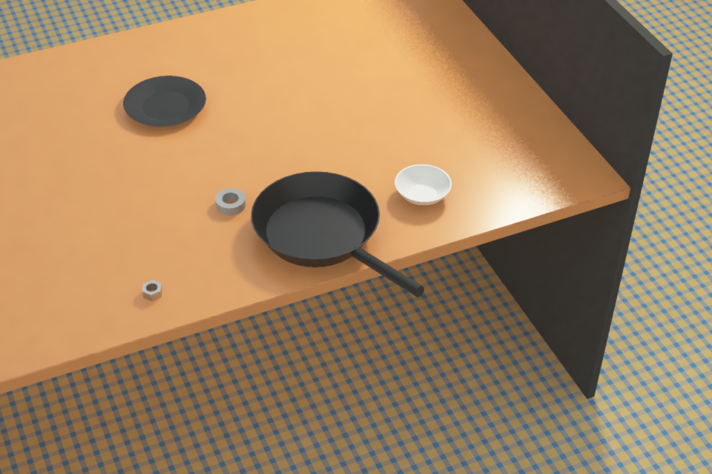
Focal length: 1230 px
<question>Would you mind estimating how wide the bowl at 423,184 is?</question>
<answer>Somewhere near 11 cm.</answer>
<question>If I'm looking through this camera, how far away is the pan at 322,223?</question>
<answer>The pan at 322,223 sits about 234 cm away.</answer>
